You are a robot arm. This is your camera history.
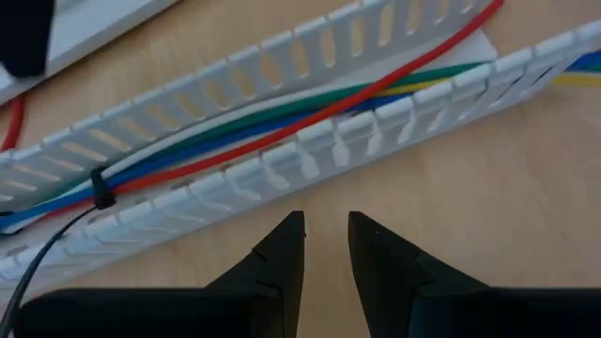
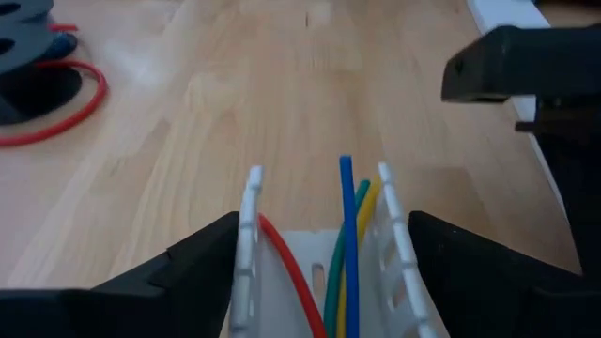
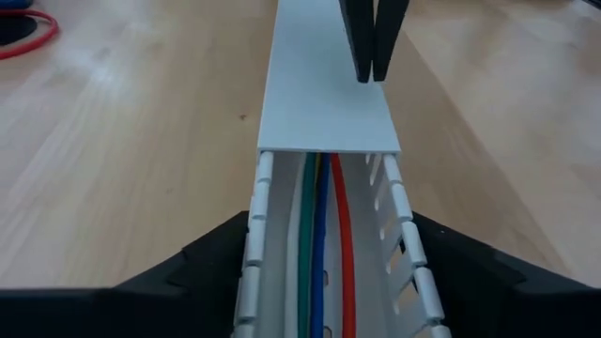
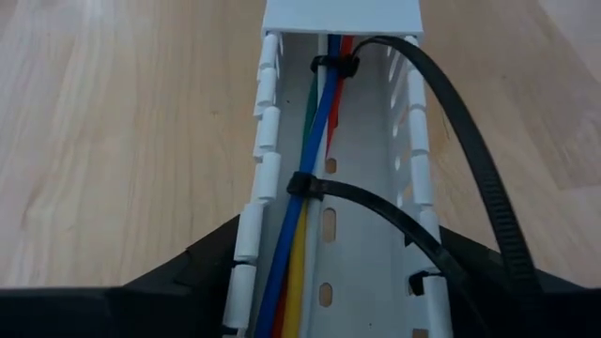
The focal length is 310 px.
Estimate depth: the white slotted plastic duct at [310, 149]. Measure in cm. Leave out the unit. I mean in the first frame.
11
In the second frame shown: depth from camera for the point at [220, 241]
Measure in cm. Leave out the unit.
8
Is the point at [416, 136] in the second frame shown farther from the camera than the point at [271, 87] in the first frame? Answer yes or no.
Yes.
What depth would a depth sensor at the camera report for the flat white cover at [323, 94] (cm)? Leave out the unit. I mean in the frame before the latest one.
13
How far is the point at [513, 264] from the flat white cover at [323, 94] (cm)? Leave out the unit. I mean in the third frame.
9
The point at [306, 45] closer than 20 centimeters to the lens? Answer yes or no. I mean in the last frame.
Yes.
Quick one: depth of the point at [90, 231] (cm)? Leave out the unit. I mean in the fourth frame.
12
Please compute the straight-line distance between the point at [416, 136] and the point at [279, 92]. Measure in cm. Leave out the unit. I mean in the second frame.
10
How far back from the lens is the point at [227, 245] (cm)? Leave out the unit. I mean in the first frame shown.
15
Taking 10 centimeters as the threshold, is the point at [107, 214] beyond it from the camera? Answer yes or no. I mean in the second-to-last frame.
Yes.
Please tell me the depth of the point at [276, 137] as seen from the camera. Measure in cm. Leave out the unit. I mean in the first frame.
14
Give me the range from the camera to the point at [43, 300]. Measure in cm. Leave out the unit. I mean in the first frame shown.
3
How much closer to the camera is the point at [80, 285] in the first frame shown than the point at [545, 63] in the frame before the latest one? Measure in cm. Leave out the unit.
10
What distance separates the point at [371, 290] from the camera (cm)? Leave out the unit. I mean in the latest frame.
10
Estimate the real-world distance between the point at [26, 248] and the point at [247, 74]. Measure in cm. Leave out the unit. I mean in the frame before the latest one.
16
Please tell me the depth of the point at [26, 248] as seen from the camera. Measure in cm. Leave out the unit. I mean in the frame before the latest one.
13
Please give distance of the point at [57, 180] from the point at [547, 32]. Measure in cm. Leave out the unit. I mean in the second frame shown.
22
